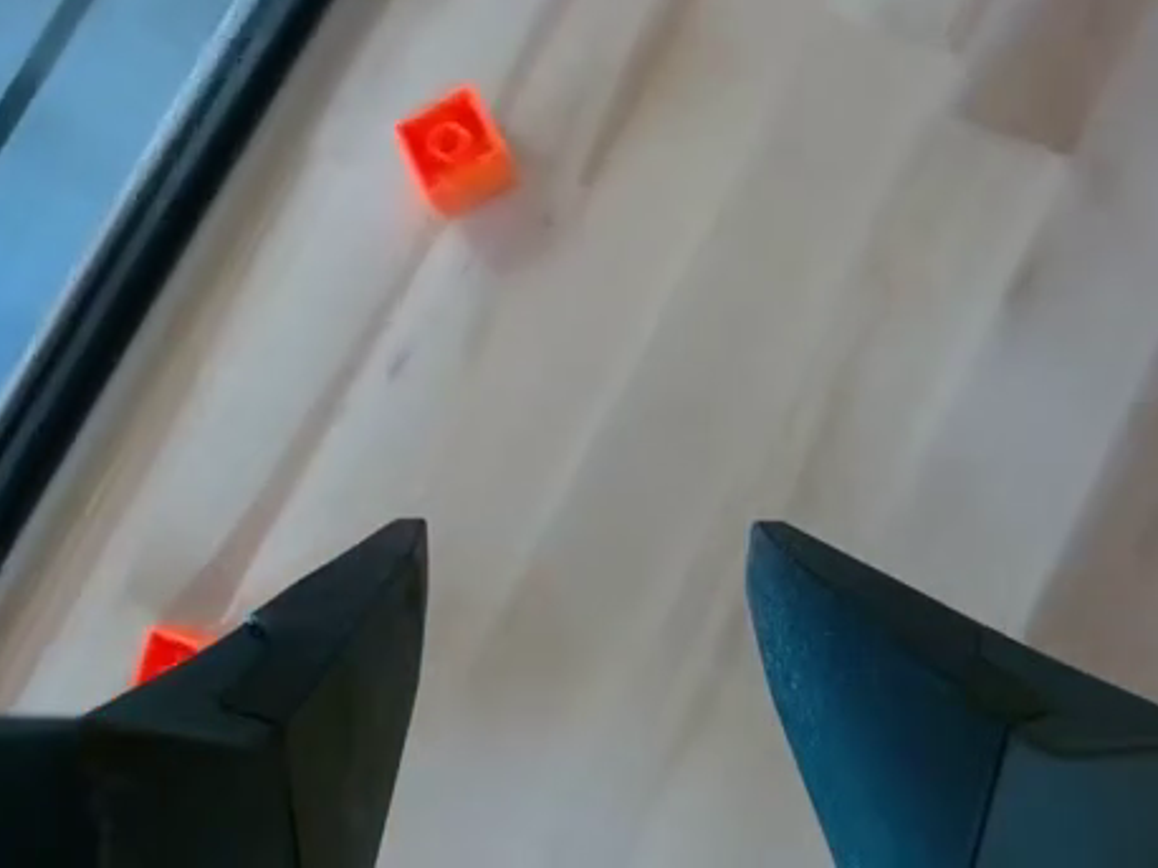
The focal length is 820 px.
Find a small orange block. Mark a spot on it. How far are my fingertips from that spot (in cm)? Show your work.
Where the fingertips would meet: at (602, 563), depth ≈ 11.0 cm
Small orange block: at (448, 150), depth ≈ 28.1 cm
Forward = object depth - fingertip depth = 28.1 - 11.0 = 17.1 cm
Right of the fingertips ≈ -3.7 cm
Down from the fingertips ≈ -11.1 cm
Total distance = sqrt(forward^2 + right^2 + down^2) = sqrt(17.1^2 + (-3.7)^2 + (-11.1)^2) = 20.7 cm
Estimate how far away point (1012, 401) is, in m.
0.23
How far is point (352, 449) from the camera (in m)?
0.28
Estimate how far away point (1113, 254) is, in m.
0.23
